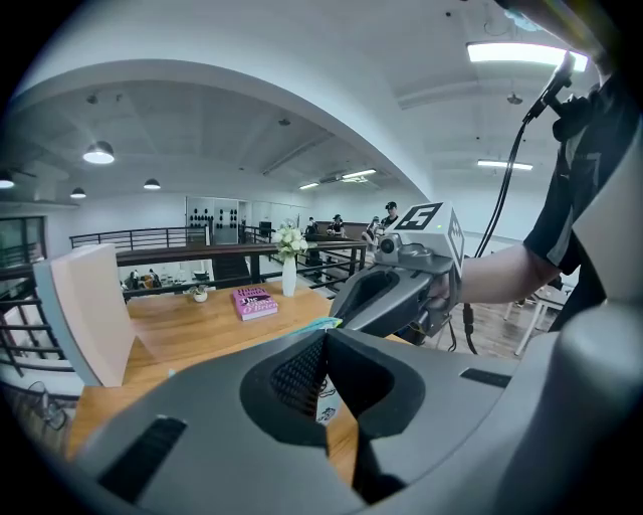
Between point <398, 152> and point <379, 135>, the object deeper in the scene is point <398, 152>.
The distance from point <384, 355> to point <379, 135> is 2.22 m.
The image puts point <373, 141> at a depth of 1.46 m.
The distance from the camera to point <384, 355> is 0.07 m.
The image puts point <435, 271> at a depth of 0.12 m.
